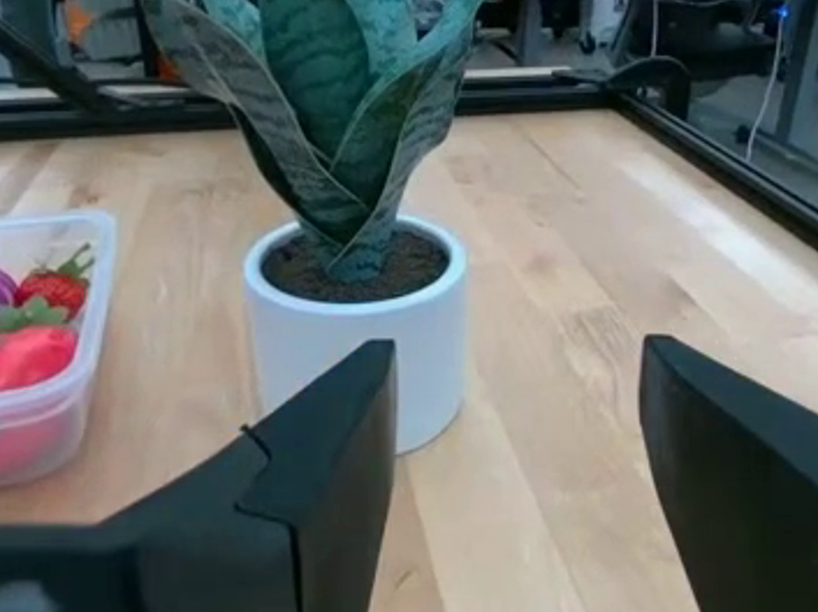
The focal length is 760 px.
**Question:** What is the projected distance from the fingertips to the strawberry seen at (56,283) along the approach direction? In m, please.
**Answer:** around 0.240 metres

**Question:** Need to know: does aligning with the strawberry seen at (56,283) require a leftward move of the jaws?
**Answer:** yes

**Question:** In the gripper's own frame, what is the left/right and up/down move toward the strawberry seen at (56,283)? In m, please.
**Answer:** 0.201 metres left and 0.093 metres down

